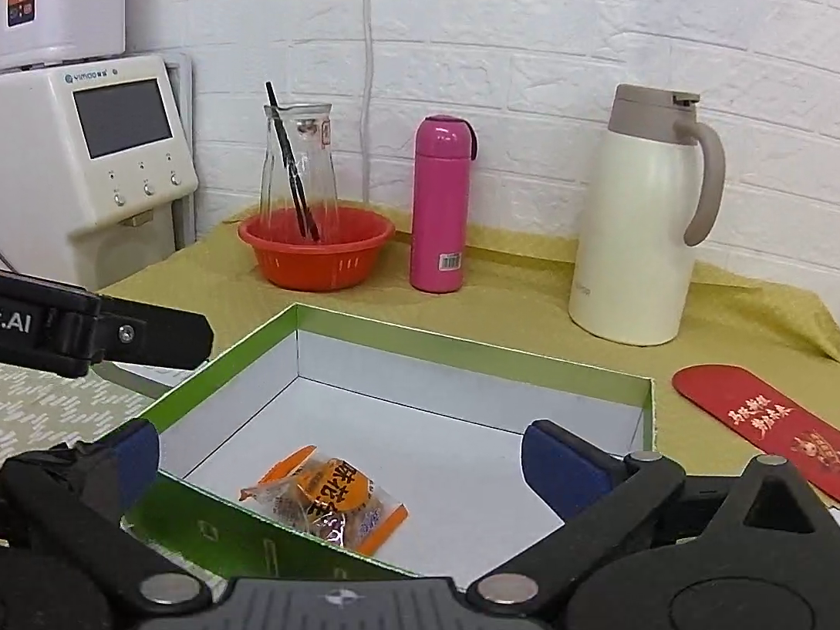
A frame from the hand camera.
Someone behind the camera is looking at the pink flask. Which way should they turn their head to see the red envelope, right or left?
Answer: right
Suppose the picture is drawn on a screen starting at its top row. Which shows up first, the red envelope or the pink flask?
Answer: the pink flask
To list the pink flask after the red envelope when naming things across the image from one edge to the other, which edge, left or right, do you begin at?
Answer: right
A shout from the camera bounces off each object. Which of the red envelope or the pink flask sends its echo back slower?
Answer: the pink flask
